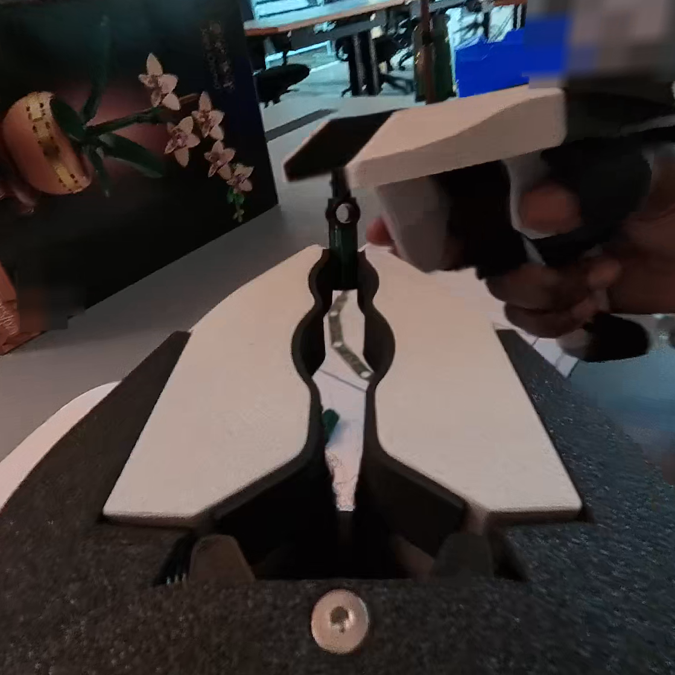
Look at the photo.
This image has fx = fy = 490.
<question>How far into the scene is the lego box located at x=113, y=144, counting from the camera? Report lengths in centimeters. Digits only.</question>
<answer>32.3</answer>
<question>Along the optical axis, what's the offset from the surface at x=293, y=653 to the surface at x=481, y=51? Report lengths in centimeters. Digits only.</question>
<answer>34.2</answer>
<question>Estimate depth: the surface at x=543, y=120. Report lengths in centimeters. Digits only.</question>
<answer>11.1</answer>
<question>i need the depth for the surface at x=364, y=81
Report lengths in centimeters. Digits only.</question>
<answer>330.1</answer>
